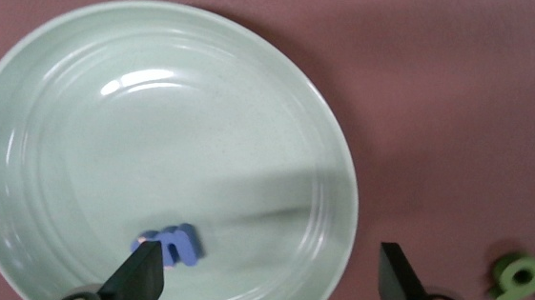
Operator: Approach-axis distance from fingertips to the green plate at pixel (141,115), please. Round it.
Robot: 4 cm
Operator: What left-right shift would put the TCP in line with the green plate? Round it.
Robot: 7 cm to the left
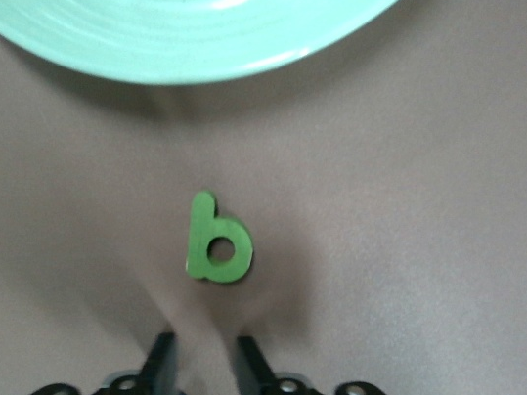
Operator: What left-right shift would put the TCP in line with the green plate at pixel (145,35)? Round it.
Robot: 2 cm to the left
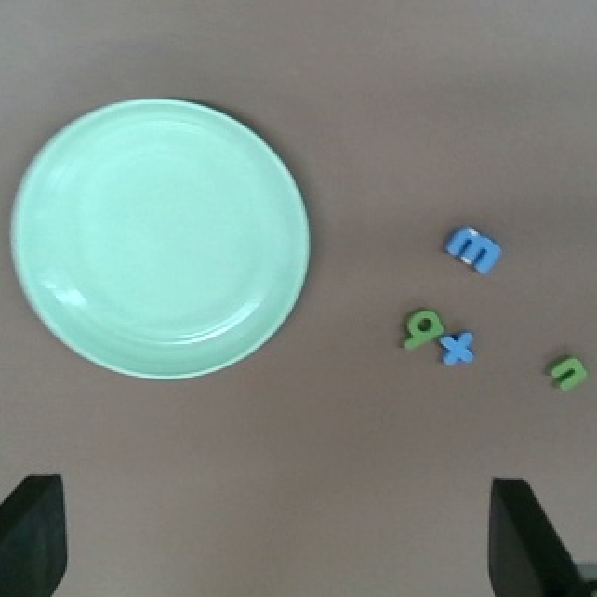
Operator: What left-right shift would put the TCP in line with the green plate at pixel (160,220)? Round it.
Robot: 11 cm to the left
